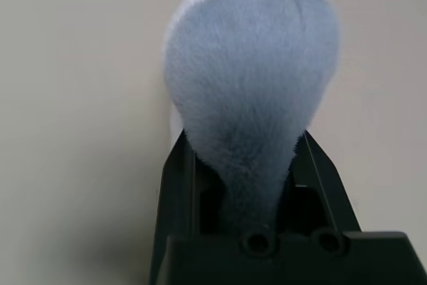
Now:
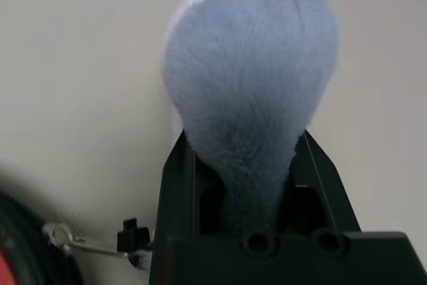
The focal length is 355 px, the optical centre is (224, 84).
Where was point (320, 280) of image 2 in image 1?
on the gripper
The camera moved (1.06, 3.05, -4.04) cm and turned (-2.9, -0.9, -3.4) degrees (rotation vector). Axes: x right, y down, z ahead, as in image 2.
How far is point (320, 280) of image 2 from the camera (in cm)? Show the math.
In image 1: it moves with the camera, so can't triangulate
Estimated depth ≈ 5.8 cm
